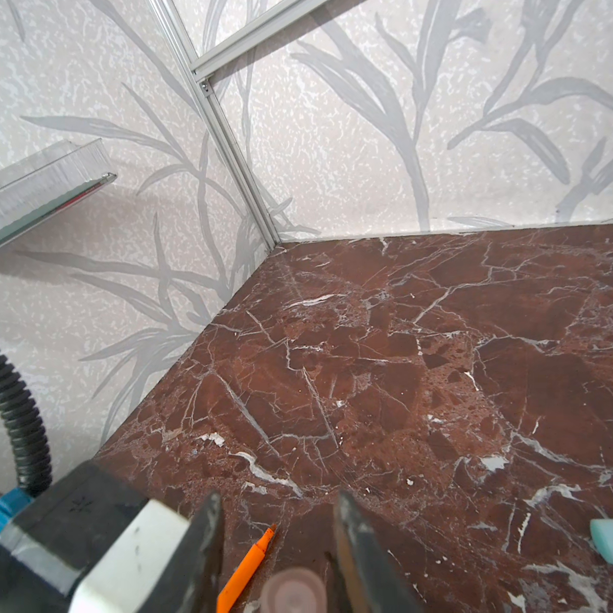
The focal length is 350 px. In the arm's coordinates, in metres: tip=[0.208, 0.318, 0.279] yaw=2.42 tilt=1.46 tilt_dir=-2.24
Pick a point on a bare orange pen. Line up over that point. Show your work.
Bare orange pen: at (251, 557)
Spot straight below the gripper: below the picture
Error right in the picture ~ -0.143 m
Error up in the picture ~ 0.109 m
Picture right, in the arm's axes = (cos(yaw), sin(yaw)) = (cos(2.42), sin(2.42)) = (-0.751, 0.661)
Picture up, in the arm's axes = (-sin(yaw), cos(yaw)) = (-0.661, -0.751)
Move = error right * picture right + error up * picture up = -0.143 * (-0.751, 0.661) + 0.109 * (-0.661, -0.751) = (0.035, -0.176) m
New position = tip + move = (0.208, 0.318) + (0.035, -0.176) = (0.243, 0.142) m
Length of the move = sqrt(0.035**2 + (-0.176)**2) = 0.179 m
Already lined up (within 0.02 m)? 0.179 >= 0.02, so no
